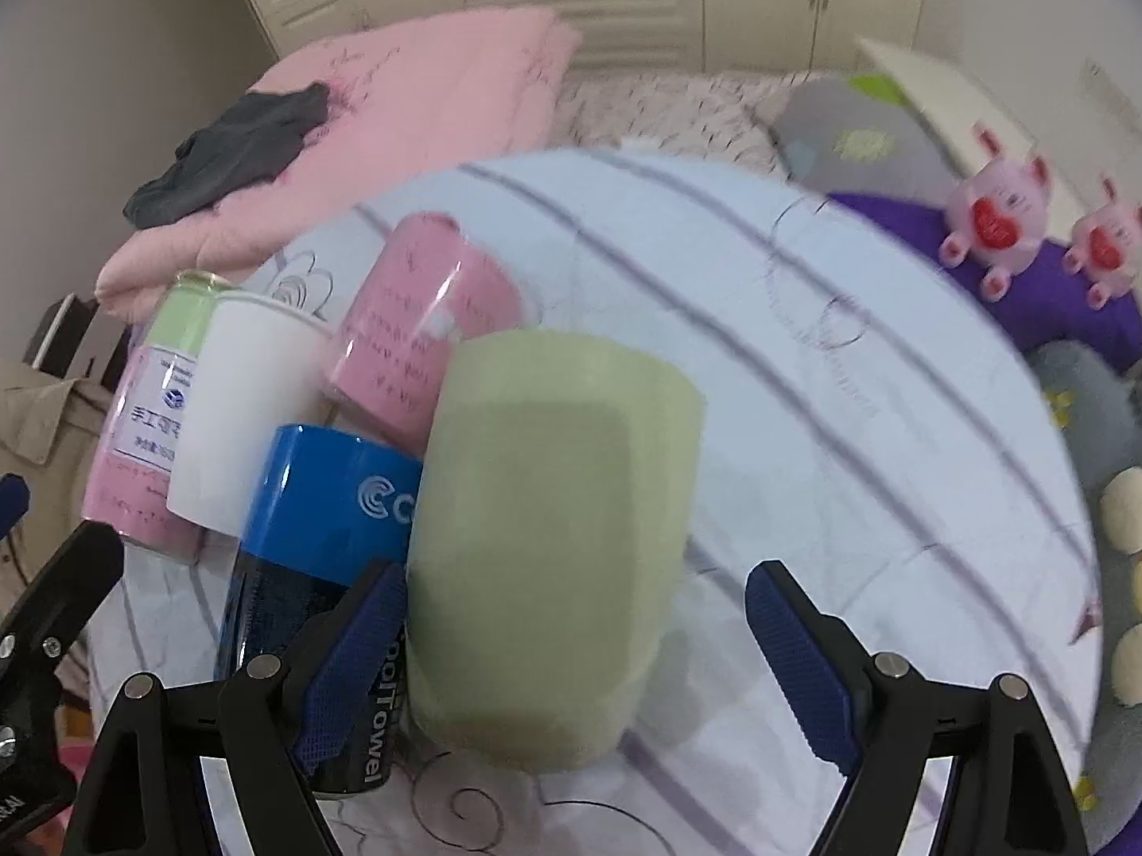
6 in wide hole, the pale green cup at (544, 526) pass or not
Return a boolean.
True
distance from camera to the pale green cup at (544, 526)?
Around 10.7 cm
